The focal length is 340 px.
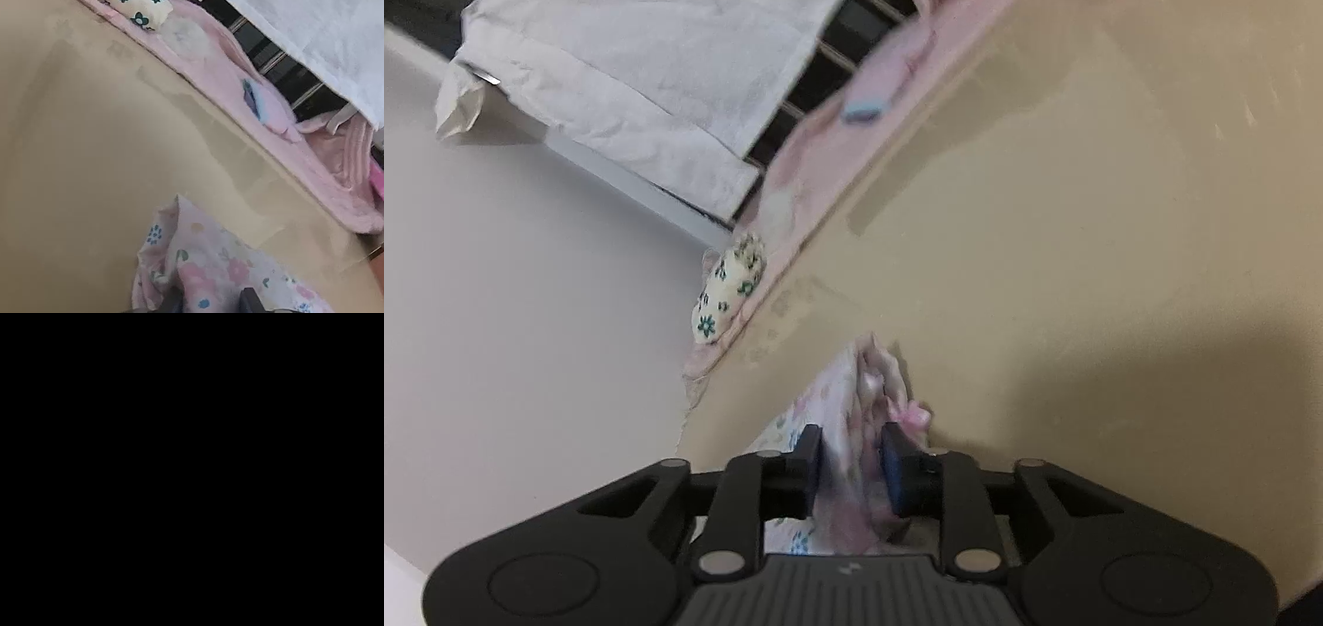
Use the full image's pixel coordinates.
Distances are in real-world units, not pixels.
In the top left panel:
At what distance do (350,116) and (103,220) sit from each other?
0.760 m

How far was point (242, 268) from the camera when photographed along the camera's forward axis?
0.488 feet

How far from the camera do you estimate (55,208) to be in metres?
0.164

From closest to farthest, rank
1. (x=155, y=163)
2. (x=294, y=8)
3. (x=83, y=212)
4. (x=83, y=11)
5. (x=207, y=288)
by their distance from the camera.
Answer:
(x=207, y=288) → (x=83, y=212) → (x=155, y=163) → (x=83, y=11) → (x=294, y=8)

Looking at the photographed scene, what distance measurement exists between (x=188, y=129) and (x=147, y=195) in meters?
0.149

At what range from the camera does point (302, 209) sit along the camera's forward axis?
1.617 ft

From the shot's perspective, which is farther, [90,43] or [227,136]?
[227,136]

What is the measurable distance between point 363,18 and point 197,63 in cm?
45.6

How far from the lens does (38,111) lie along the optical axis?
0.678 feet

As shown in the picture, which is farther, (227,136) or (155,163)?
(227,136)

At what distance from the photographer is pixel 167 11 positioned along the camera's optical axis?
1.498 ft

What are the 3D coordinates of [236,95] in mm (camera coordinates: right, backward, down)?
(78, -603, -110)

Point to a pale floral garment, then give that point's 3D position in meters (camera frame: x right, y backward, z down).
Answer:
(213, 276), at (0.009, -0.137, 0.050)

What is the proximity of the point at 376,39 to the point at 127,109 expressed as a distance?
2.198 feet

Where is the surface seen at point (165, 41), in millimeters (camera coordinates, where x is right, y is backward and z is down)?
(-42, -497, -176)

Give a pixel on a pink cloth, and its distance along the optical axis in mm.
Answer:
(213, 69), 577 mm

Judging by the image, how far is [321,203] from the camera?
0.608 m

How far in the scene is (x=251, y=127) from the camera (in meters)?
0.565

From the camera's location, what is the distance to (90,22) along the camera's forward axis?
0.391 metres
